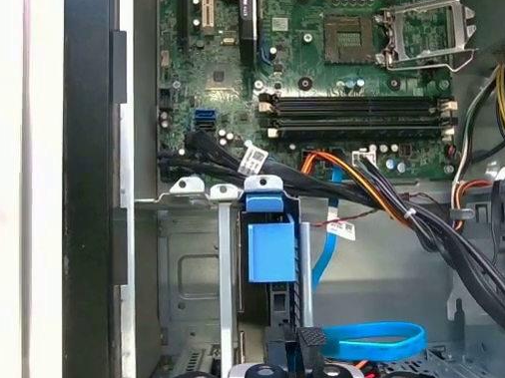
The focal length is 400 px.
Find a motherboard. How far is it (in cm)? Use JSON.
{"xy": [328, 58], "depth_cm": 32.8}
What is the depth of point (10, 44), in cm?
33.5
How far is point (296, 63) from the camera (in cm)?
32.8
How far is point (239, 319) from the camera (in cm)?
18.0
